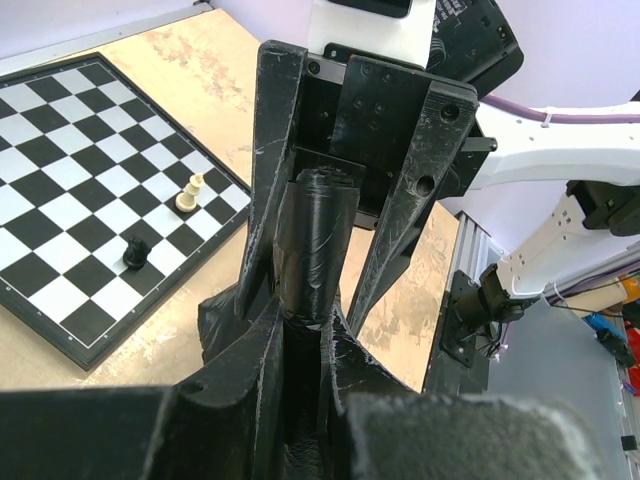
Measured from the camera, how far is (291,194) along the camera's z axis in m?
0.109

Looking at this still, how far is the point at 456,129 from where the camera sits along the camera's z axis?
0.169 m

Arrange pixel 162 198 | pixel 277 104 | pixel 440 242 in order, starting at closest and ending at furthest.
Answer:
pixel 277 104 < pixel 162 198 < pixel 440 242

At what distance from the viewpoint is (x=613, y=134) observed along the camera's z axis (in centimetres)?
33.1

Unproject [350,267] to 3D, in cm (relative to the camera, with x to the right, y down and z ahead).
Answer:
(3.9, 4.0, 64.0)

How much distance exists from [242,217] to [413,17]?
15.92 inches

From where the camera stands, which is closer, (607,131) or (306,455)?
(306,455)

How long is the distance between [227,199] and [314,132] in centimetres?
37.0

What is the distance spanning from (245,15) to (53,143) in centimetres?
56.7

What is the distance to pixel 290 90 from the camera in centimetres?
17.5

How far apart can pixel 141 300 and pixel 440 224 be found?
0.641 meters

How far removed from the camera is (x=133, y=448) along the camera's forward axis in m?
0.038

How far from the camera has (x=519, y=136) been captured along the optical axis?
0.315 m

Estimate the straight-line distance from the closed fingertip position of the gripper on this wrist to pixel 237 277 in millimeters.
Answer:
382

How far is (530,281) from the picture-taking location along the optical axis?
563mm

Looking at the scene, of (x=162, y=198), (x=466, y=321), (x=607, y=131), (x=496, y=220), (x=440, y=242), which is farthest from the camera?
(x=496, y=220)

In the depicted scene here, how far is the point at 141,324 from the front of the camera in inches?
16.53

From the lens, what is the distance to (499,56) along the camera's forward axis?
233mm

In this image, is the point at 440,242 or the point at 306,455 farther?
the point at 440,242

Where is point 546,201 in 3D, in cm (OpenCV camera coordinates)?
(48.1, -9.1, 84.6)

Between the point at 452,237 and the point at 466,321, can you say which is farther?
the point at 452,237

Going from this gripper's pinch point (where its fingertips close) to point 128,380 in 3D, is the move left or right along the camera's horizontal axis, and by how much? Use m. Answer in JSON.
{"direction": "left", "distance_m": 0.190}

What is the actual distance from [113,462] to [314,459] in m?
0.088

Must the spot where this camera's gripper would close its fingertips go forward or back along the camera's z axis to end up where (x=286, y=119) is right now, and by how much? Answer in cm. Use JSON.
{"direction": "forward", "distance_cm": 2.9}

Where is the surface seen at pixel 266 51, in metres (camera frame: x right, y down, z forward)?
(-0.027, -0.085, 0.172)

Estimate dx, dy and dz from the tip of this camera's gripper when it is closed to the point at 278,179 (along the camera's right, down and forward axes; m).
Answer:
(-0.014, -0.054, 0.032)

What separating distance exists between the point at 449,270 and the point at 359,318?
0.665 meters
